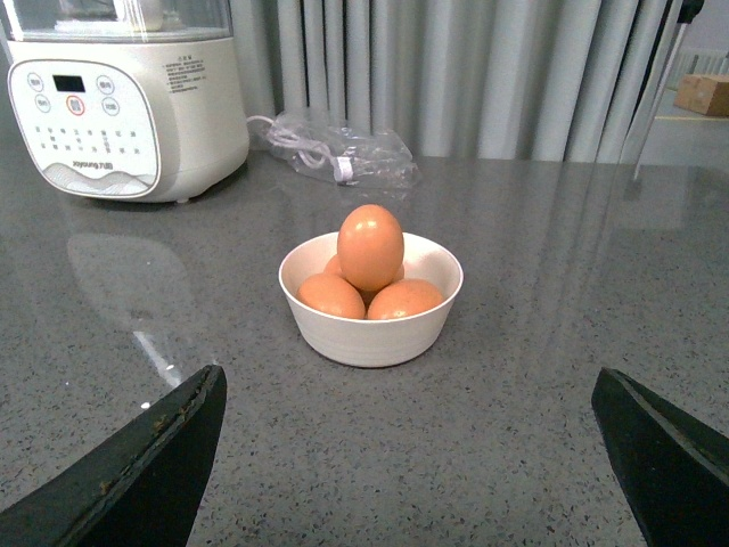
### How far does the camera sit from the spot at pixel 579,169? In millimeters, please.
656mm

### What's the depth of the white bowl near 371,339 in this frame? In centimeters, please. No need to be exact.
26cm

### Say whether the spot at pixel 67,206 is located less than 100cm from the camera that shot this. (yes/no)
yes

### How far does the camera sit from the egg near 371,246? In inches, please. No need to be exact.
11in

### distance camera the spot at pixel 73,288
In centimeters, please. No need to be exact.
36cm

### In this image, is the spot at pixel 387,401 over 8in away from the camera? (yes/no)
yes

